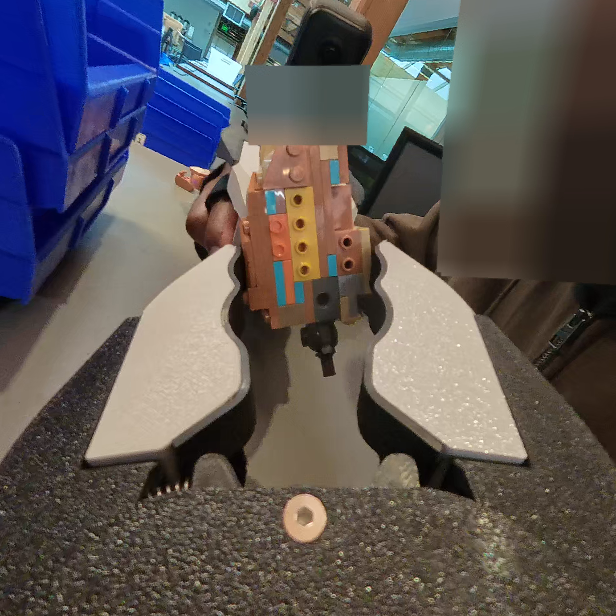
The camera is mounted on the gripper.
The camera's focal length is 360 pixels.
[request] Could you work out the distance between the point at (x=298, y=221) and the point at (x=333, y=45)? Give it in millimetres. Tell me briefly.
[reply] Best guess: 161 millimeters.
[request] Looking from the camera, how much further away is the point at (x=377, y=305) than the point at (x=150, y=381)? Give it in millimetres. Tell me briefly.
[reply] About 25 millimeters further away.
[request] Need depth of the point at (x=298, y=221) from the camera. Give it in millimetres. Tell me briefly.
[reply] The point at (x=298, y=221) sits about 118 millimeters away.
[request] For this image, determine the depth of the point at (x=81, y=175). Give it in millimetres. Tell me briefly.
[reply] Looks like 160 millimeters.
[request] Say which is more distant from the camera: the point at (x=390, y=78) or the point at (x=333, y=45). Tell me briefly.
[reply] The point at (x=390, y=78).
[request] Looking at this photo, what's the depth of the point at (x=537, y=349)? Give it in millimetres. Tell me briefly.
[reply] Roughly 274 millimeters.
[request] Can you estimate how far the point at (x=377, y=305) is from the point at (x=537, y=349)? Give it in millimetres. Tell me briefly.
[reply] Roughly 232 millimeters in a straight line.
